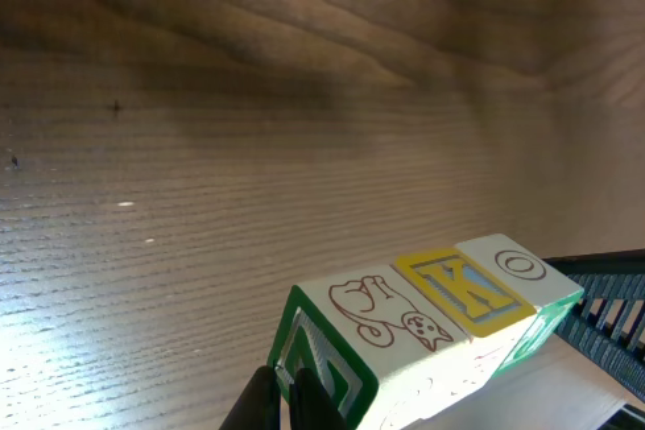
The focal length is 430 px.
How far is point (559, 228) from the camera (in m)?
0.39
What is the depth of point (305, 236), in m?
0.22
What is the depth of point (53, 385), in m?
0.16
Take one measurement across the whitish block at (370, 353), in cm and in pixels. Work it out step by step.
Physical span ~ 4.7 cm
Edges: (288, 301), (450, 403)
Span in pixels = sqrt((450 - 288)**2 + (403 - 301)**2) = 191 px
